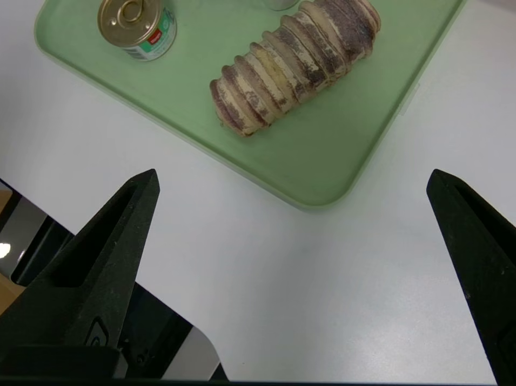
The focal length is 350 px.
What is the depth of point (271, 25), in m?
0.326
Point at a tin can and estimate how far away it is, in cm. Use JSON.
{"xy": [137, 25], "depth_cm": 32.0}
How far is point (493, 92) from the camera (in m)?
0.281
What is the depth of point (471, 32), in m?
0.289
